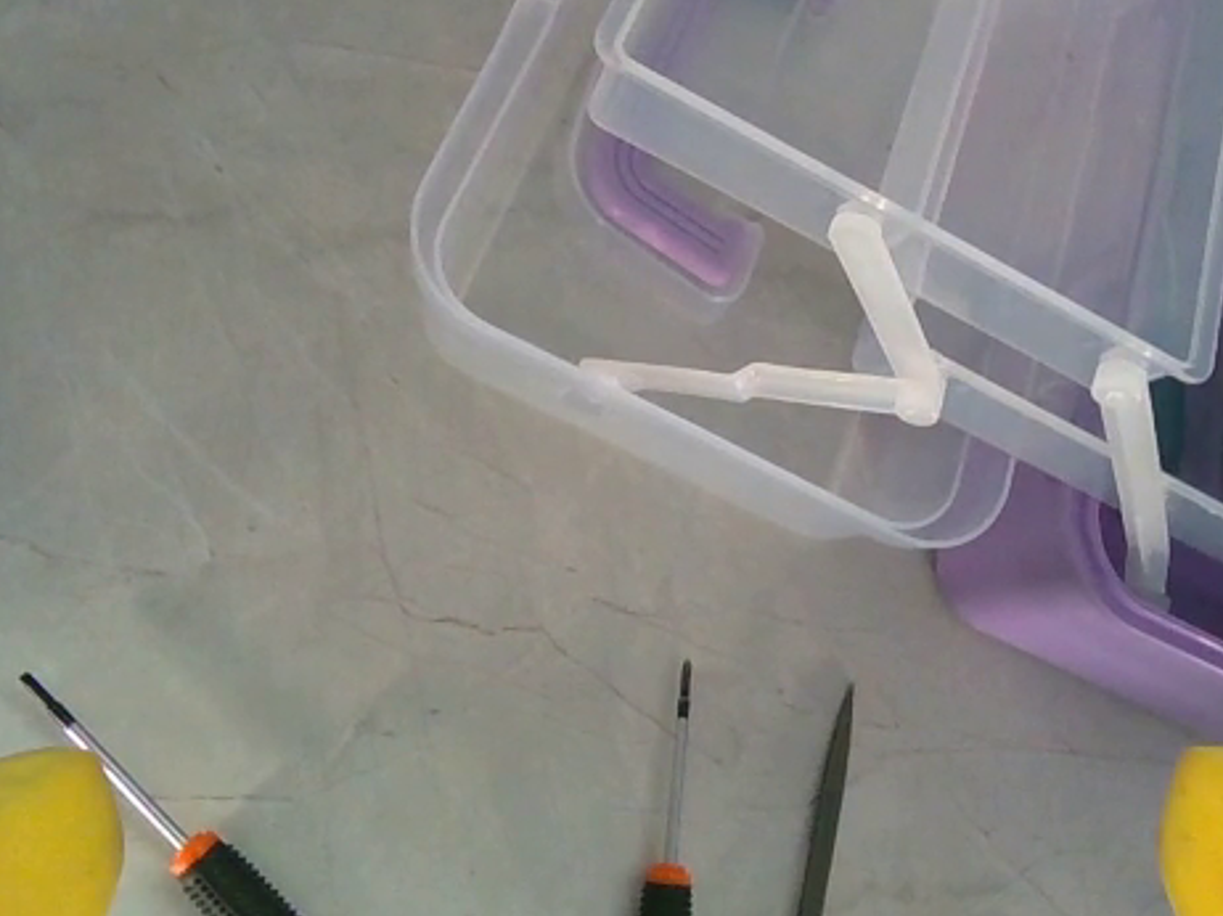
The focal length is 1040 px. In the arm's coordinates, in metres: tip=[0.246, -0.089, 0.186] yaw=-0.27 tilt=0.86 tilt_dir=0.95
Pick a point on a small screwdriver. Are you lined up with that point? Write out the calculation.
Small screwdriver: pixel (231, 890)
Spot straight below the gripper: (370, 791)
Offset right in the image ≈ -0.029 m
Offset up in the image ≈ -0.019 m
Image right, in the arm's axes = (cos(yaw), sin(yaw)) = (cos(-0.27), sin(-0.27)) = (0.964, -0.267)
Image up, in the arm's axes = (-sin(yaw), cos(yaw)) = (0.267, 0.964)
Move = offset right × image right + offset up × image up = -0.029 × (0.964, -0.267) + (-0.019) × (0.267, 0.964) = (-0.033, -0.011) m
New position = tip + move = (0.246, -0.089) + (-0.033, -0.011) = (0.213, -0.100) m
Length of the move = √((-0.033)² + (-0.011)²) = 0.035 m
Lined up (within 0.02 m)? 0.035 ≥ 0.02, so no
